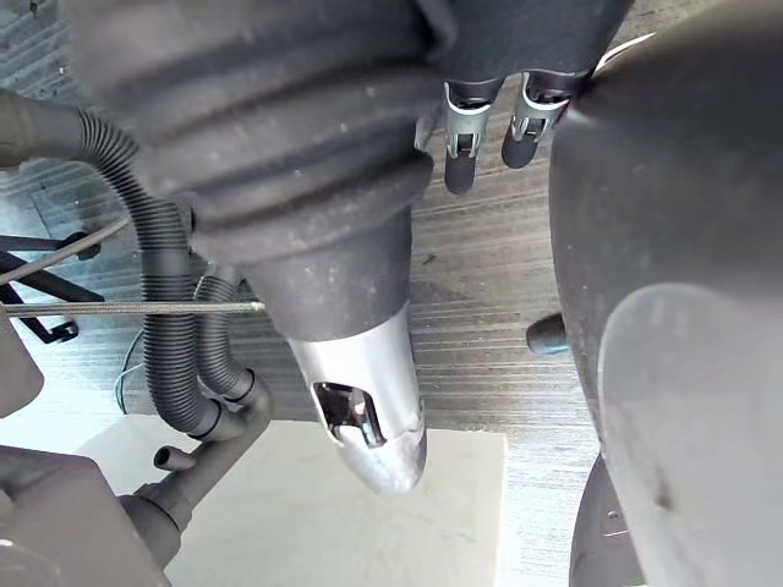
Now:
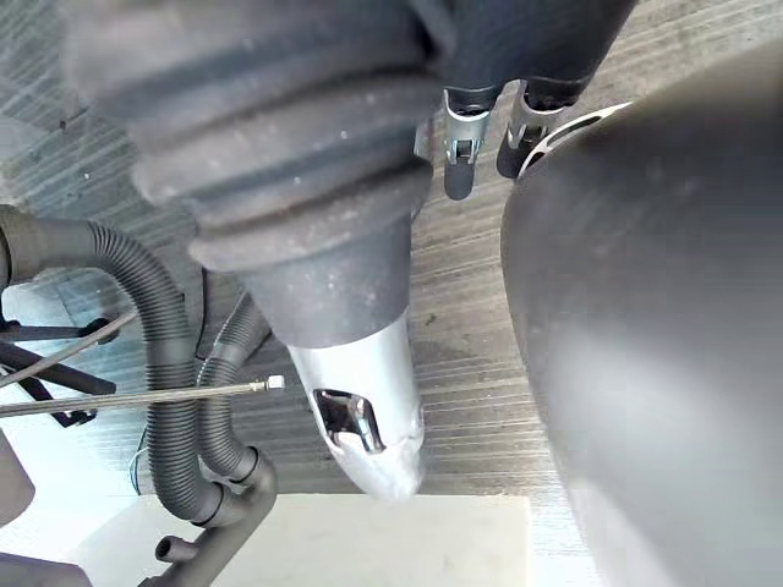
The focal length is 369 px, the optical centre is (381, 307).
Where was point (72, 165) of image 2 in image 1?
[45, 56]
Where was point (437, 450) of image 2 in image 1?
[424, 387]
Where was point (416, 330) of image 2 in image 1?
[417, 268]
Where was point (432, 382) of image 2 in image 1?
[425, 322]
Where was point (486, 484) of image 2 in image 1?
[469, 421]
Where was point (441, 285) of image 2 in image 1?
[448, 223]
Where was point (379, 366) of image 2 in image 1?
moved
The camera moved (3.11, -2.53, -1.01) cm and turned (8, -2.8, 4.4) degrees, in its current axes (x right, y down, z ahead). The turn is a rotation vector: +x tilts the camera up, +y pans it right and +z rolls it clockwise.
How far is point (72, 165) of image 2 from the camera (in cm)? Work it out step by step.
Match in image 1: (45, 56)
Lens distortion: too large to triangulate
Depth ≈ 78.0 cm
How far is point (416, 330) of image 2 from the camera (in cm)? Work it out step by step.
Match in image 1: (417, 268)
Lens distortion: small
With the camera's turn undone = (417, 268) rotated by (-8, 2.8, -4.4) degrees = (434, 316)
Disparity in x = 434 − 416 = 18 px
Pixels from centre = 434 − 381 = 53 px
Depth = (focal length × move right − pixels from centre × move ahead) ÷ disparity = (369 × 3.11 − 53 × (-1.01)) ÷ 18 = (1147.59 − (-53.53)) ÷ 18 = 1201.12 ÷ 18 = 66.7 cm
